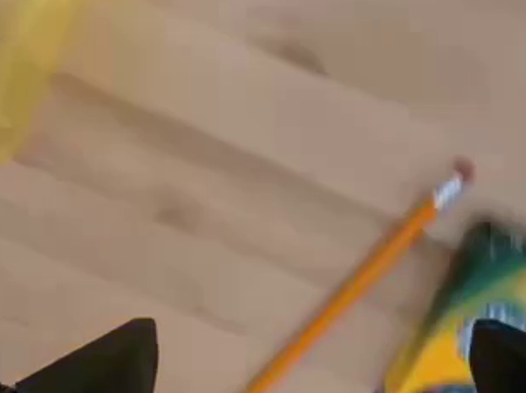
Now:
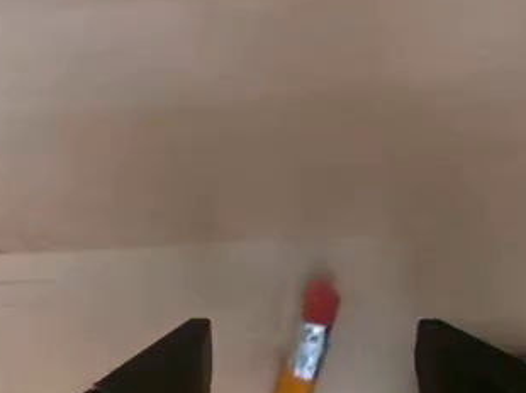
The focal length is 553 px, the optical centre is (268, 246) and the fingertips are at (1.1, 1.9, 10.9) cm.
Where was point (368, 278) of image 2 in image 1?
[488, 170]
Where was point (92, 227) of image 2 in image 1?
[372, 81]
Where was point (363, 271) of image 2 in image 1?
[485, 165]
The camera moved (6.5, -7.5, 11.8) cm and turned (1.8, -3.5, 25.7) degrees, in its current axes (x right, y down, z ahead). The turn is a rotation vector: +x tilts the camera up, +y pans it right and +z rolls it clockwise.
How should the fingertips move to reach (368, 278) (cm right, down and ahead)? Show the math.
Same point in image 1: (488, 170)
Lens distortion: small
Without the rotation = (488, 170) rotated by (-1.8, 3.5, -25.7) degrees = (473, 89)
Shift in y = 89 - 278 = -189 px
Pixels from centre = 89 - 246 = -157 px
Depth = (focal length · move down - pixels from centre · move ahead) / shift = (553 · (-7.5) - (-157) · 11.8) / (-189) = (-4147.5 - (-1852.6)) / (-189) = -2294.9 / (-189) = 12.1 cm
Right of the camera = (x - centre x) · depth / focal length = (368 - 268) · 12.1 / 553 = 2.2 cm
Down from the camera = (y - centre y) · depth / focal length = (278 - 246) · 12.1 / 553 = 0.7 cm
Offset = (right, down, depth) - fingertips = (2.2, 0.7, 12.1) - (1.1, 1.9, 10.9) = (1.1, -1.2, 1.2) cm
Between the fingers? no
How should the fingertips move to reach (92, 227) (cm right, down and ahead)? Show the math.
Same point in image 1: (372, 81)
Lens distortion: small
Without the rotation = (372, 81) rotated by (-1.8, 3.5, -25.7) degrees = (327, 62)
Shift in x = 327 - 92 = 235 px
Pixels from centre = 327 - 268 = 59 px
Depth = (focal length · move right - pixels from centre · move ahead) / shift = (553 · 6.5 - 59 · 11.8) / 235 = (3594.5 - 696.2) / 235 = 2898.3 / 235 = 12.3 cm
Right of the camera = (x - centre x) · depth / focal length = (92 - 268) · 12.3 / 553 = -3.9 cm
Down from the camera = (y - centre y) · depth / focal length = (227 - 246) · 12.3 / 553 = -0.4 cm
Offset = (right, down, depth) - fingertips = (-3.9, -0.4, 12.3) - (1.1, 1.9, 10.9) = (-5.0, -2.3, 1.4) cm
Between the fingers? no
